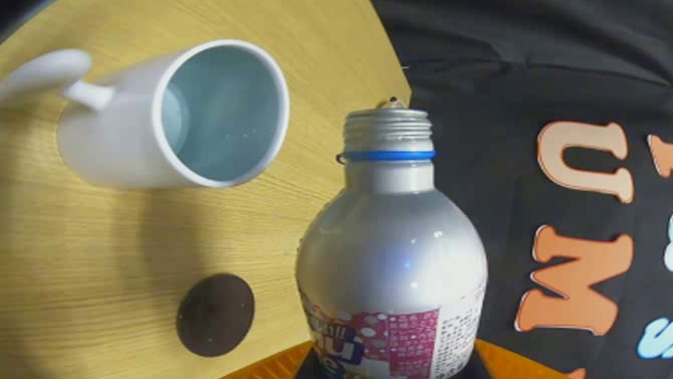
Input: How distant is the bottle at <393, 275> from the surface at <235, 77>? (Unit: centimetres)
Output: approx 11.9 centimetres
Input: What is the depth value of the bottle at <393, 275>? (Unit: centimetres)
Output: Estimated at 8.3 centimetres.
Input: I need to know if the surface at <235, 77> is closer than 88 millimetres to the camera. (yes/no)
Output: no
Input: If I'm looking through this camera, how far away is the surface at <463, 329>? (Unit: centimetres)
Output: 9.0 centimetres from the camera.
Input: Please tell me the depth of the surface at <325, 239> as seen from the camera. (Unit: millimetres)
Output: Approximately 95 millimetres.
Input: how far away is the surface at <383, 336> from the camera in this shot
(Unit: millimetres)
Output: Its depth is about 85 millimetres.
